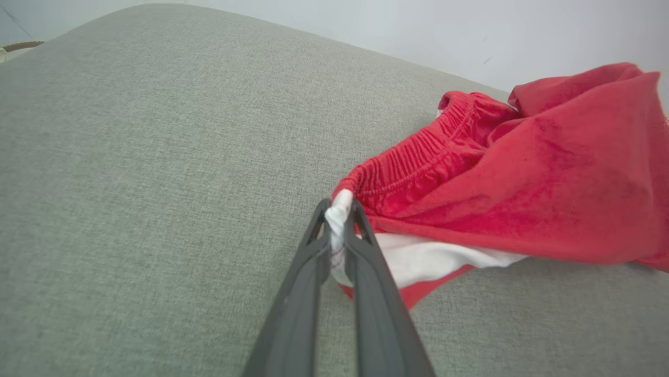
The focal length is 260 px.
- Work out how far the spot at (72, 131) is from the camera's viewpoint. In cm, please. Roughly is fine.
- 15 centimetres.
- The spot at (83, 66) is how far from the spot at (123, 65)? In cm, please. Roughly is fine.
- 3 centimetres.
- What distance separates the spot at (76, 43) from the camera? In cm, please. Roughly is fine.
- 21 centimetres.
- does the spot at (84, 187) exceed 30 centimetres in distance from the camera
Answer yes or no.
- No.
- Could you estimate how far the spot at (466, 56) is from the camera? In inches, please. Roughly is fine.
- 20 inches.
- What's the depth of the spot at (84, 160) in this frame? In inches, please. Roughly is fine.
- 5 inches.
